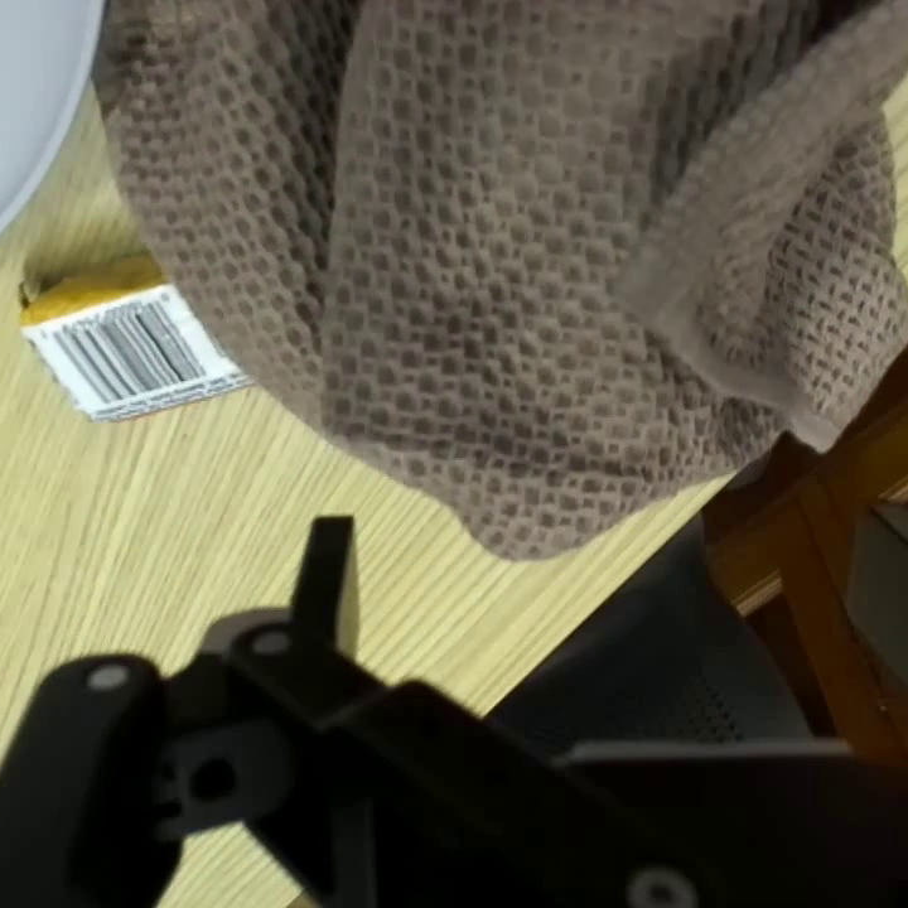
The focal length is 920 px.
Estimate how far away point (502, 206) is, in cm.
16.3
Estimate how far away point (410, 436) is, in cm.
17.4
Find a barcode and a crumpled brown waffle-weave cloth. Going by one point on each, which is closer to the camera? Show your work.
Barcode: at (133, 346), depth ≈ 23.6 cm
Crumpled brown waffle-weave cloth: at (501, 251), depth ≈ 16.7 cm
Depths: 16.7 < 23.6
Closer: crumpled brown waffle-weave cloth
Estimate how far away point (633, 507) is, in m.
0.184
